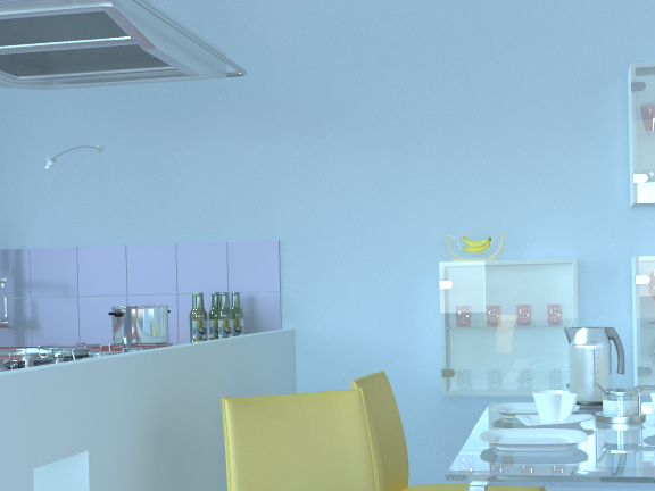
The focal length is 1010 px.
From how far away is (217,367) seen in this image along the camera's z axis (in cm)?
280

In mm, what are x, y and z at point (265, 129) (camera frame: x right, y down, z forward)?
(-222, -419, 3677)

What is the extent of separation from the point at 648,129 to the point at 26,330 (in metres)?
2.36

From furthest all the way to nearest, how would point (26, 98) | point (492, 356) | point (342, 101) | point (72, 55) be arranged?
point (26, 98)
point (342, 101)
point (492, 356)
point (72, 55)

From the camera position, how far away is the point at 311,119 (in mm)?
3640

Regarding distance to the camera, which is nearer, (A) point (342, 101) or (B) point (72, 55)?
(B) point (72, 55)

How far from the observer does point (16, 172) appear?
3894mm

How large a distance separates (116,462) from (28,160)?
6.61ft

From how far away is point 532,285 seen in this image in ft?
10.8

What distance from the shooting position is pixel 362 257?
358cm

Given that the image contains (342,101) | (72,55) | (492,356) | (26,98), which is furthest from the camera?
(26,98)

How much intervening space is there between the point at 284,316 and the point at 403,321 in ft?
1.41

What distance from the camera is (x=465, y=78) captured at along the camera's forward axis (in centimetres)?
352

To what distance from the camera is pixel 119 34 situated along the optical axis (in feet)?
8.27

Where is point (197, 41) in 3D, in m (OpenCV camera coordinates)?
(-0.34, -0.53, 2.69)

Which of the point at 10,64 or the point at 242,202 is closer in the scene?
the point at 10,64

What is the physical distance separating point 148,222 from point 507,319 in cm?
138

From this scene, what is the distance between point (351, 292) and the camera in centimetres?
358

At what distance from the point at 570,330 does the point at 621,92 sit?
3.33ft

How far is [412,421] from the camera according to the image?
351 cm

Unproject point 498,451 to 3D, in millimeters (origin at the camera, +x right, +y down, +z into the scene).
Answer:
(354, 427, 2056)

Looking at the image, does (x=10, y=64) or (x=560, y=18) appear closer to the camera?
(x=10, y=64)

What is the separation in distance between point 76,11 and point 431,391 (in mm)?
1814
